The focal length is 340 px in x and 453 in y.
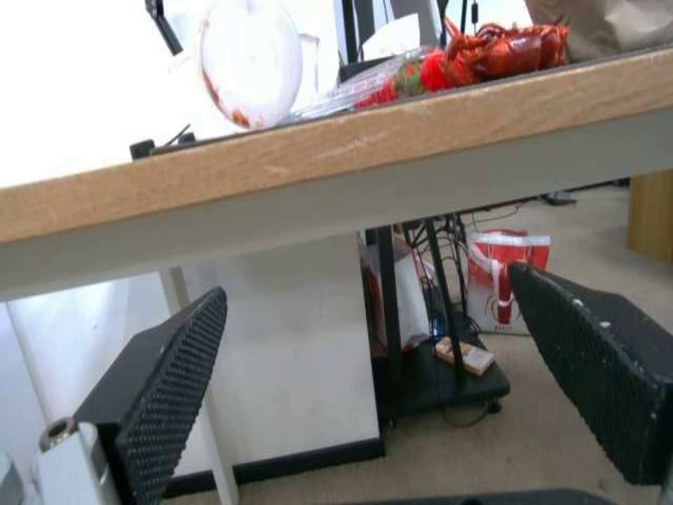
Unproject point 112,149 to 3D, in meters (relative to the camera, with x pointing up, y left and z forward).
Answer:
(0.200, 0.545, 0.806)

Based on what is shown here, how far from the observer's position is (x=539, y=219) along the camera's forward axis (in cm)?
257.8

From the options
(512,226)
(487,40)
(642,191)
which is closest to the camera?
(487,40)

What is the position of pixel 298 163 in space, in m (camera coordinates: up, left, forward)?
(0.037, 0.021, 0.175)

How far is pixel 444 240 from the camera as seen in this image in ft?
6.65

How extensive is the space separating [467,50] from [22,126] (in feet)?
3.30

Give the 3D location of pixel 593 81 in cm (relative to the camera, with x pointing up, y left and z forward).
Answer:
(6.7, -12.5, 16.8)

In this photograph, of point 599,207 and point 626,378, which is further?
point 599,207

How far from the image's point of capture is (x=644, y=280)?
1.61m

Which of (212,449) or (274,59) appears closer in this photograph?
(274,59)

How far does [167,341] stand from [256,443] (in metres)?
1.01

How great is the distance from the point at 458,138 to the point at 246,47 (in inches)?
4.67

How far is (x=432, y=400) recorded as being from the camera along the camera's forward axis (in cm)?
107.1

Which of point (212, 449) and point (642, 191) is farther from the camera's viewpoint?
point (642, 191)

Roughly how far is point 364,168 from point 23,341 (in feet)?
3.70

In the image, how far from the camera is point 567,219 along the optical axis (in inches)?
98.59

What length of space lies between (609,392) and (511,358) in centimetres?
138.5

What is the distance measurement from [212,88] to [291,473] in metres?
1.00

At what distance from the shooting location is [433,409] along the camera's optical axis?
1.07 metres

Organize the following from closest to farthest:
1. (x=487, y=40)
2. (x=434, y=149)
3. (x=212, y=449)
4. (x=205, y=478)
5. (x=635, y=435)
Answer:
(x=635, y=435) < (x=434, y=149) < (x=487, y=40) < (x=212, y=449) < (x=205, y=478)

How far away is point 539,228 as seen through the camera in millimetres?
2427

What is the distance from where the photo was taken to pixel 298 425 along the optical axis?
0.99 meters

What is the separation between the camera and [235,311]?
90.6 centimetres
